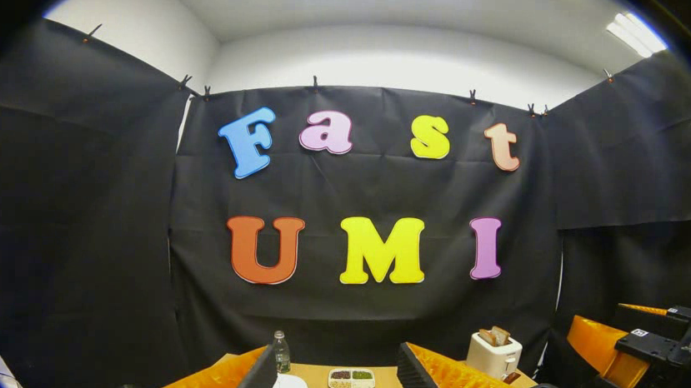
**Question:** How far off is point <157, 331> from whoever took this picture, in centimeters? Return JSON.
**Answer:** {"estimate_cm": 70.8}

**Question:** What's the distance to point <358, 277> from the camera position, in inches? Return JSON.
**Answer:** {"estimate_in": 38.4}

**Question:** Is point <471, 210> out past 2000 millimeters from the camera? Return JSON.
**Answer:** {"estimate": false}

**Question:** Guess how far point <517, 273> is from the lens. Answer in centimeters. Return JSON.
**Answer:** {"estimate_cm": 92.1}

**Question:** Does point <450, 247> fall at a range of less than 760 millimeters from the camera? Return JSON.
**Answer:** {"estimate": false}

